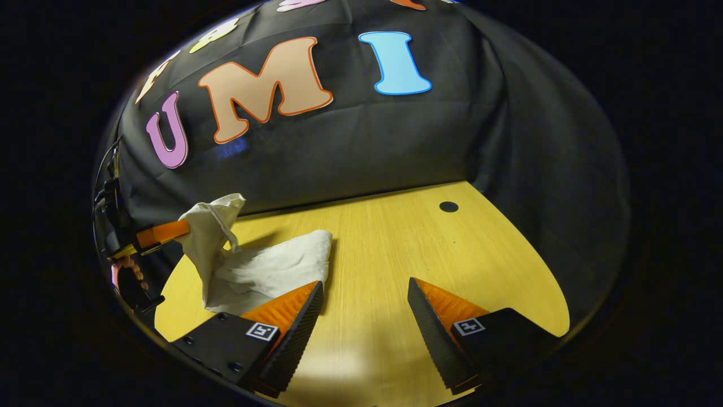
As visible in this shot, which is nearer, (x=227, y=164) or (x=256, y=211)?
(x=227, y=164)

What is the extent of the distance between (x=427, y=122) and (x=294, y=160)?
15.53 inches

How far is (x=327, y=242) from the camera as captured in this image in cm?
38.3

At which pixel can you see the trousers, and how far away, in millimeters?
(266, 272), 312 millimeters

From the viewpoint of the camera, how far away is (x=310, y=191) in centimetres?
54.6

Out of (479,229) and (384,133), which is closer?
(479,229)

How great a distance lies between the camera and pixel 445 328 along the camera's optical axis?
0.070 metres

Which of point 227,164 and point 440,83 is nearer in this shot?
point 440,83

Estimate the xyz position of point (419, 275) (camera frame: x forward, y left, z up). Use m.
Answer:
(0.303, -0.106, -0.141)

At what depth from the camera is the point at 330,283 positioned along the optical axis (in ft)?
1.061

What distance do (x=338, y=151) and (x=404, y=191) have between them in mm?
254

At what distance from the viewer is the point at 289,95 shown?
0.360 metres

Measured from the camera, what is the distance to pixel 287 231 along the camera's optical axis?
0.503m

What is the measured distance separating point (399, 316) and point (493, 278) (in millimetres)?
191

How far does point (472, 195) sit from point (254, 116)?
2.252 feet

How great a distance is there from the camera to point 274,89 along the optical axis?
0.334m

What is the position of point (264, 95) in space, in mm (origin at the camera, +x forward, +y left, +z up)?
(338, 257, 335)

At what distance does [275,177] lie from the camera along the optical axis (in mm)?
503
